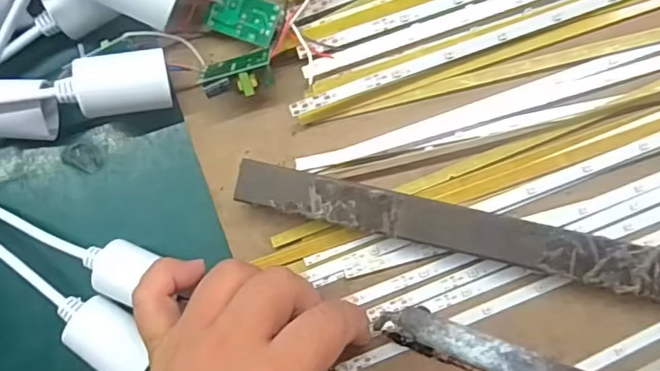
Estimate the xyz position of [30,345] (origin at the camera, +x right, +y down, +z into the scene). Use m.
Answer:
(-0.157, 0.084, 0.269)

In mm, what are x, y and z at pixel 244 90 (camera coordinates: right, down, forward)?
(-40, -45, 253)

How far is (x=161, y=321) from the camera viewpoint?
22.0 centimetres

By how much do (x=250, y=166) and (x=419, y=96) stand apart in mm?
88

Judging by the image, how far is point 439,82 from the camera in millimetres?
264

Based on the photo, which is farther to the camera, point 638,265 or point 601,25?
point 601,25

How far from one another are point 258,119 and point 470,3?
113 millimetres

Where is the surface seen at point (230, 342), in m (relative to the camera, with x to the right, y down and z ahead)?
(-0.038, 0.059, 0.199)

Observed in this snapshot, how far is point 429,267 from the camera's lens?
25.3 centimetres

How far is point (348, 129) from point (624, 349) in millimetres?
158

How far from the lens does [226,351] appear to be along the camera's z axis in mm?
196

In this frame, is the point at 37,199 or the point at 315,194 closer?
the point at 315,194

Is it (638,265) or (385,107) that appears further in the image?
(385,107)

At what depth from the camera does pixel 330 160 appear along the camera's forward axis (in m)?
0.262

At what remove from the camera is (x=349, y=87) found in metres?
0.256

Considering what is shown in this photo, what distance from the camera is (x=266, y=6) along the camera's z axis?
259 mm

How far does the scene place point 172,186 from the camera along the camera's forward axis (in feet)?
0.897

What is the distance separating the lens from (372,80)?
10.07 inches

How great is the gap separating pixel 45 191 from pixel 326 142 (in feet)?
0.495

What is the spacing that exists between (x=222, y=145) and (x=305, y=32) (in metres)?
0.068

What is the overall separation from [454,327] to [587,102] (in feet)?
0.410
